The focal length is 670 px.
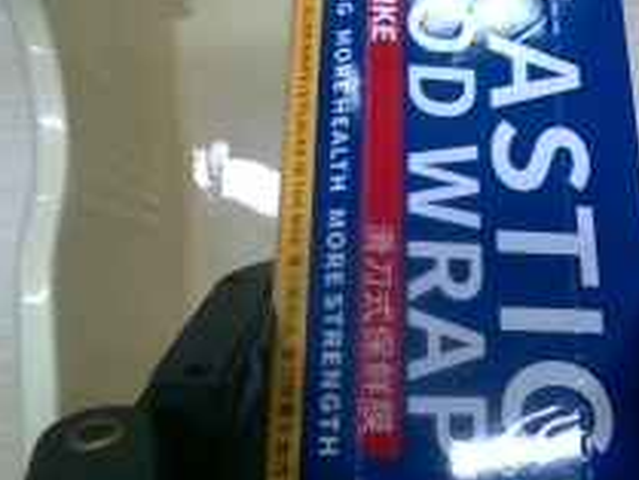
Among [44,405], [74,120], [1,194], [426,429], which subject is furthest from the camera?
[1,194]

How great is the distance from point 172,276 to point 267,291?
233mm

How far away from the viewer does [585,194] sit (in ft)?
0.312

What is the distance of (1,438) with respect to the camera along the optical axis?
0.337m

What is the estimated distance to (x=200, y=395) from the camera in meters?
0.071

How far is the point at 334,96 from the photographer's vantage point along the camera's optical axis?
10.3 cm

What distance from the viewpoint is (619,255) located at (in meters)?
0.091

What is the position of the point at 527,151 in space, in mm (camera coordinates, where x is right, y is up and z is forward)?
(32, 13, 99)

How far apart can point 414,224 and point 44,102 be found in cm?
15.0

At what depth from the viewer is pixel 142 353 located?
263mm

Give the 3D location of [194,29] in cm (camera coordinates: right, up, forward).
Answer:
(-6.2, 10.7, 35.0)

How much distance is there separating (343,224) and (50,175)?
136mm

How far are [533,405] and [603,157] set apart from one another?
4.1 cm

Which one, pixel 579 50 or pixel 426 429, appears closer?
pixel 426 429

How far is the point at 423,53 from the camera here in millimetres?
108

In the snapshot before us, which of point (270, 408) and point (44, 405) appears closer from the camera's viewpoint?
point (270, 408)

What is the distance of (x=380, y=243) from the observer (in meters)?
0.092

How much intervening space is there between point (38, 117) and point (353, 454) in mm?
162

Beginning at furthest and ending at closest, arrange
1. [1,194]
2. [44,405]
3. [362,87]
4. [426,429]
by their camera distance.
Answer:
[1,194] > [44,405] > [362,87] > [426,429]

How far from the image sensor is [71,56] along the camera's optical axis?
0.215 meters

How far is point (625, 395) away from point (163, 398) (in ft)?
0.191

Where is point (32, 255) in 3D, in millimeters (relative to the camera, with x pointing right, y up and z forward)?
(-78, -4, 190)

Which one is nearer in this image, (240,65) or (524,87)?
(524,87)
